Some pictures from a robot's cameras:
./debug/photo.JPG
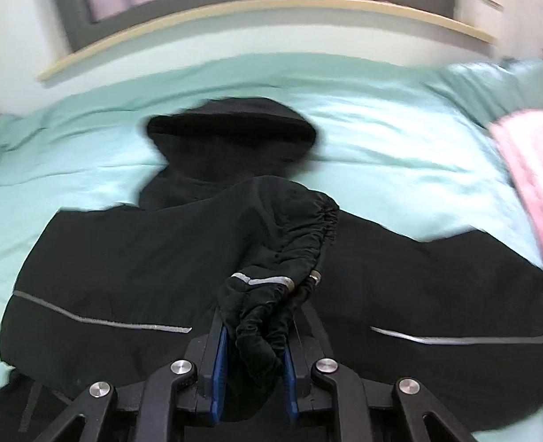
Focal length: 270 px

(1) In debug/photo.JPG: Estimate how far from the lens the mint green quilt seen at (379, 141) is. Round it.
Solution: around 0.42m
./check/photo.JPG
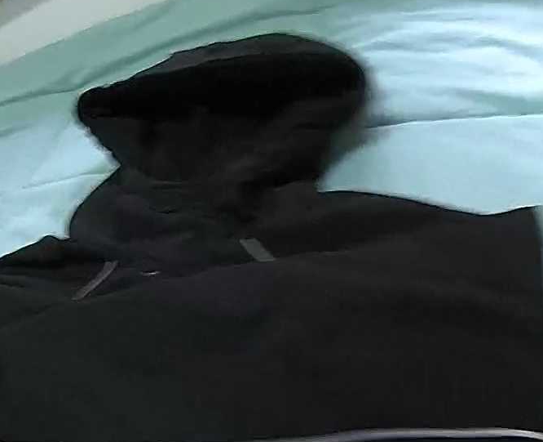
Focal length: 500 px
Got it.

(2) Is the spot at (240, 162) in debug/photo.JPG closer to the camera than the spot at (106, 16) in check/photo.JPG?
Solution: yes
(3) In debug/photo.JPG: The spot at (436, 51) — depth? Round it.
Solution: around 0.50m
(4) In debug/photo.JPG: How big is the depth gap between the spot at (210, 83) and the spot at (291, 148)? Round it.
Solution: around 0.20m
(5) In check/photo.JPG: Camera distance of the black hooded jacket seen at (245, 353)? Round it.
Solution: around 0.28m
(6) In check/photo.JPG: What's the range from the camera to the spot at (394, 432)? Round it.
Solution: around 0.22m
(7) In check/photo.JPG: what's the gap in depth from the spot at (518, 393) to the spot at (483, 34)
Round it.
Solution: around 0.27m
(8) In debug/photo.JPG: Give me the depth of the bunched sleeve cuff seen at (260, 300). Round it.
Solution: around 0.10m
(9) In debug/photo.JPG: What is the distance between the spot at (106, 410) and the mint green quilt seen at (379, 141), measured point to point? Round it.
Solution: around 0.47m
